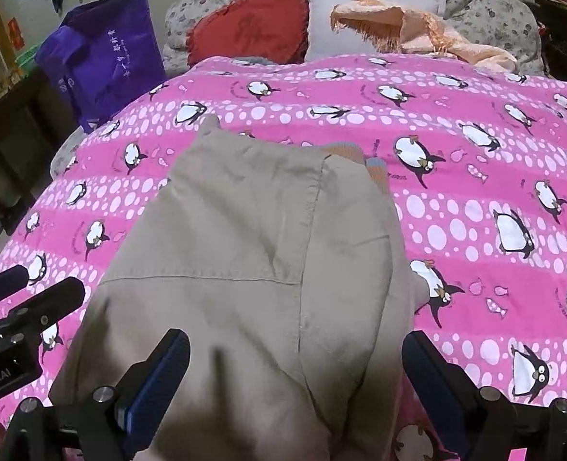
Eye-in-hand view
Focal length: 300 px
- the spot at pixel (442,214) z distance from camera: 25.0 cm
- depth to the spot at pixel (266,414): 11.4 cm
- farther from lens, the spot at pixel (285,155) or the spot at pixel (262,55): the spot at pixel (262,55)
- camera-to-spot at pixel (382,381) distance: 12.8 cm
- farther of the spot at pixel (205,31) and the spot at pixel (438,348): the spot at pixel (205,31)
